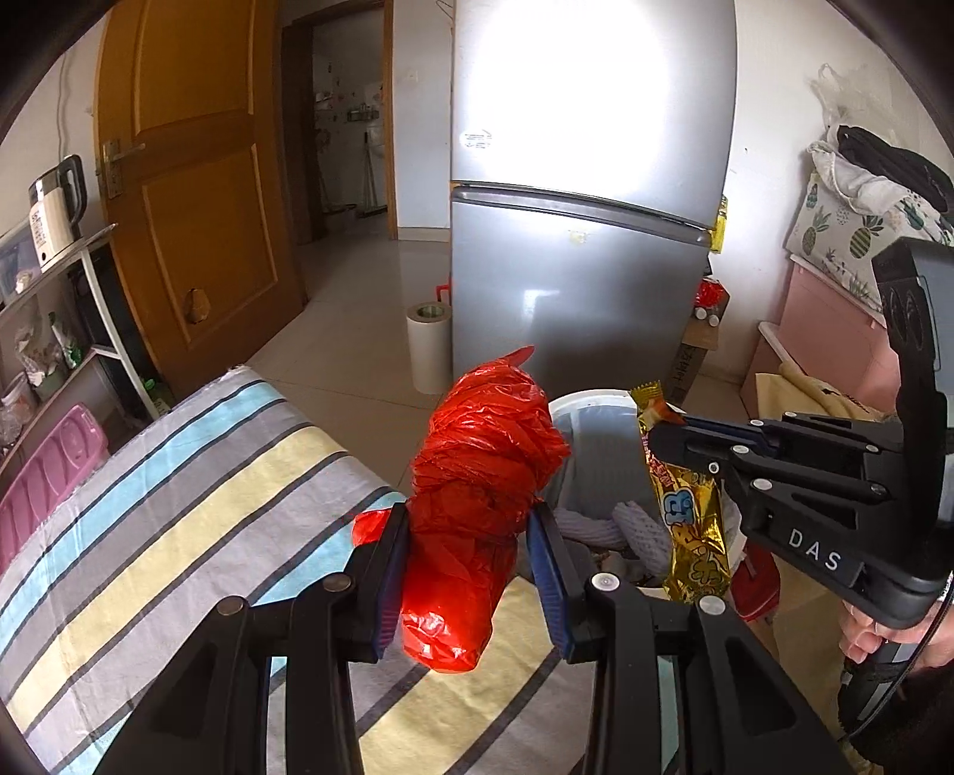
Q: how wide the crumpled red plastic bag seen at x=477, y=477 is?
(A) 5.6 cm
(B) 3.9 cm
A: B
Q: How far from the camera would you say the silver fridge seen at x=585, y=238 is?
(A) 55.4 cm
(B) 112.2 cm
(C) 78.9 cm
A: A
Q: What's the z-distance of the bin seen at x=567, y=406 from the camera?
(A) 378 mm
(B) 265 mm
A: A
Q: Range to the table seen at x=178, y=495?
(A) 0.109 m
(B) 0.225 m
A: B
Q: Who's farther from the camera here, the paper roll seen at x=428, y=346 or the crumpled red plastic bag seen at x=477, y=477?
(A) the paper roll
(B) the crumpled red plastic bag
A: A
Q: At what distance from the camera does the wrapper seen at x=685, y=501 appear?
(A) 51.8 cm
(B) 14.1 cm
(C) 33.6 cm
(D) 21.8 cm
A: B
